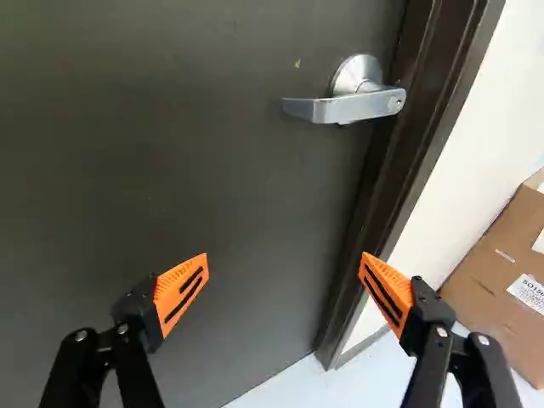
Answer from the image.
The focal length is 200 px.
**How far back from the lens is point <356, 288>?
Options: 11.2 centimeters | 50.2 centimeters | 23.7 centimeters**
50.2 centimeters

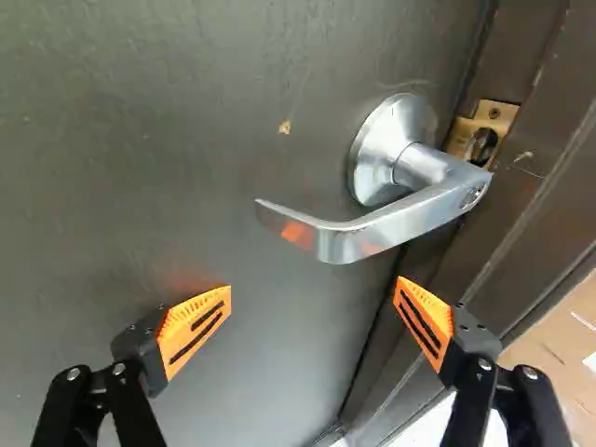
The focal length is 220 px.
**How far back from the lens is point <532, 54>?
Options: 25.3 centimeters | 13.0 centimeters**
13.0 centimeters

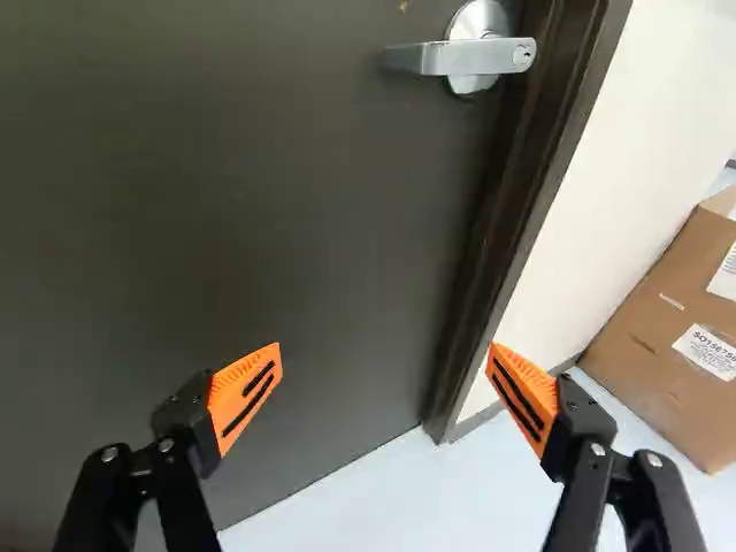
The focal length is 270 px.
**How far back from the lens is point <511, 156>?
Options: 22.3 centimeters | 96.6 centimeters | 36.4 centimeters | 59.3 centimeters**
36.4 centimeters

